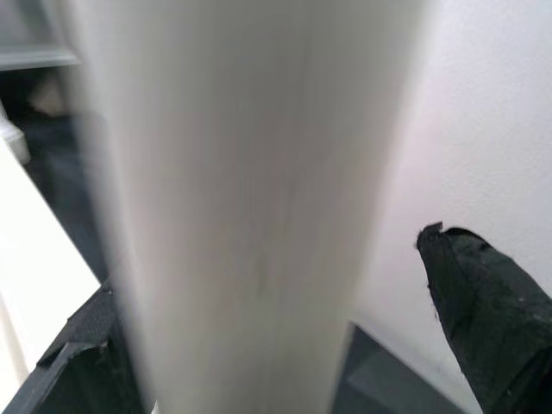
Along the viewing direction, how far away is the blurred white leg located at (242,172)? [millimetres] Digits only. 52
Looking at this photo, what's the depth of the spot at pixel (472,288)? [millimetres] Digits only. 73
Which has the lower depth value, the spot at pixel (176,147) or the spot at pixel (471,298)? spot at pixel (176,147)
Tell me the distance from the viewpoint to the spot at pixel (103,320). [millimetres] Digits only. 65
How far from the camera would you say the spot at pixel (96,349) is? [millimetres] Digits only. 61
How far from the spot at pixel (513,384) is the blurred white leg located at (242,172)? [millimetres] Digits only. 62
